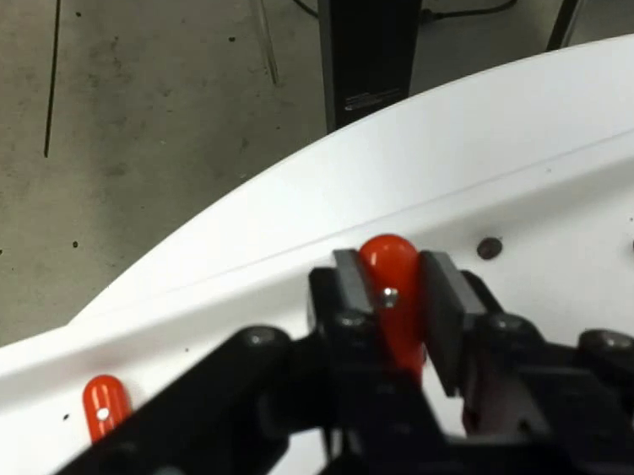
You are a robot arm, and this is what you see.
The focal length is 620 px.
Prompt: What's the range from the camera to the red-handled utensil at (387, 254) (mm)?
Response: 167

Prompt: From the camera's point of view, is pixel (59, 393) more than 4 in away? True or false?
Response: true

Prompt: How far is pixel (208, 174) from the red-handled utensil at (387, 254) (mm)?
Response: 972

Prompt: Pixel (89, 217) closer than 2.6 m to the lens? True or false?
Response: true

